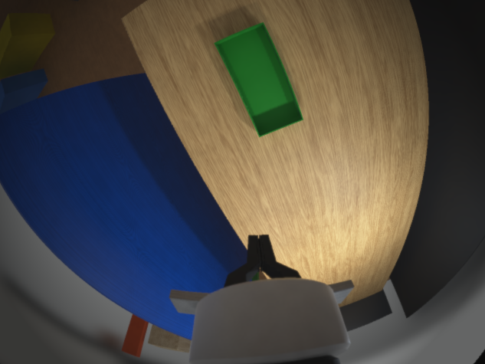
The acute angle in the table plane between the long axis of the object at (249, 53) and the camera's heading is 25 deg.
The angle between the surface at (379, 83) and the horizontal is 0 deg.
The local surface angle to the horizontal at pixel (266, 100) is 0 deg.
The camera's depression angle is 56 deg.
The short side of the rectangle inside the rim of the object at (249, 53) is 8.3cm.
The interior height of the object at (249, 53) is 2.2cm.
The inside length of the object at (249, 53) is 17.9cm.
